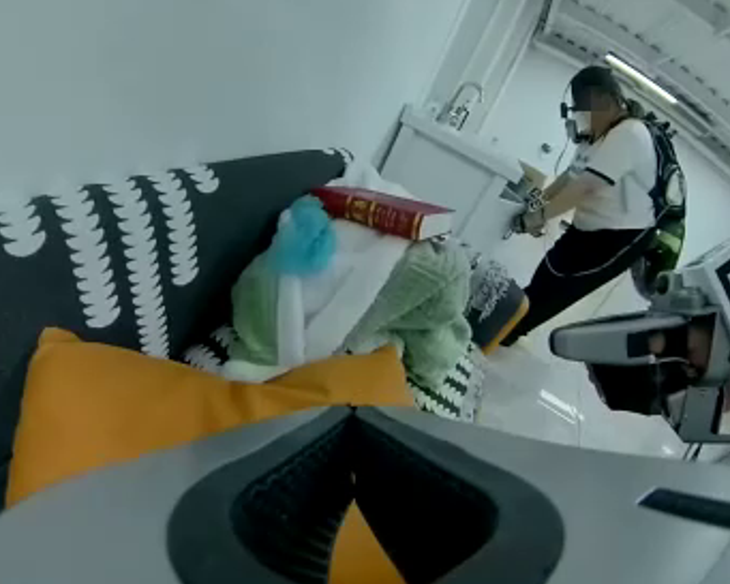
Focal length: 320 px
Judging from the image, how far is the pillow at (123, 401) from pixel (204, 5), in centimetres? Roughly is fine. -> roughly 46 centimetres
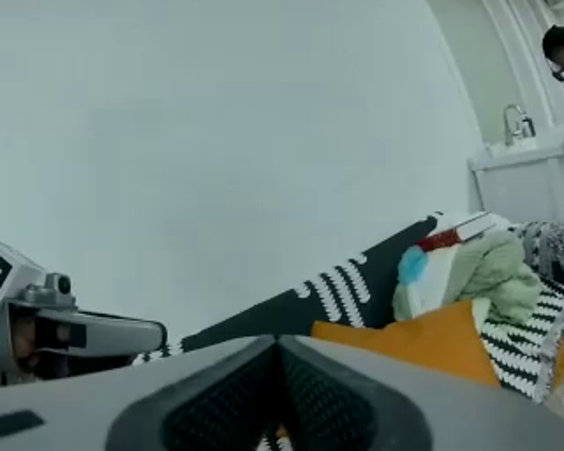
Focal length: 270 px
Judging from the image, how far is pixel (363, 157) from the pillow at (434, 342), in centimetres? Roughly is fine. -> roughly 73 centimetres
